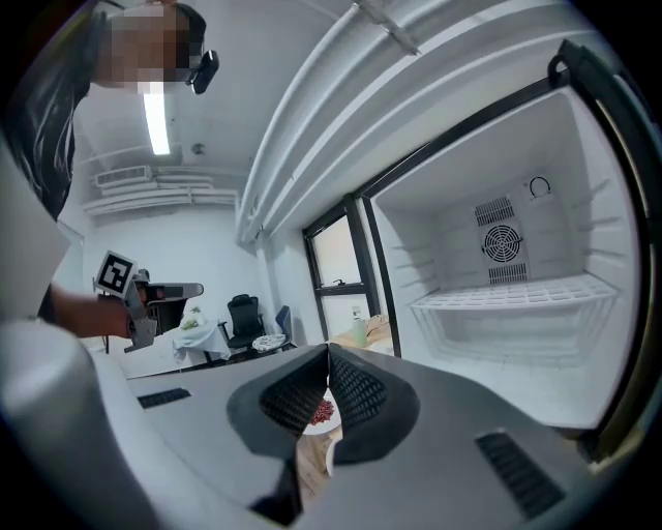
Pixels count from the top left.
The range from the camera to the spot at (433, 354) is 32.9 cm.
The range from the camera to the spot at (306, 288) is 201.5 cm.
The range from the camera to the spot at (209, 304) is 204.5 cm.
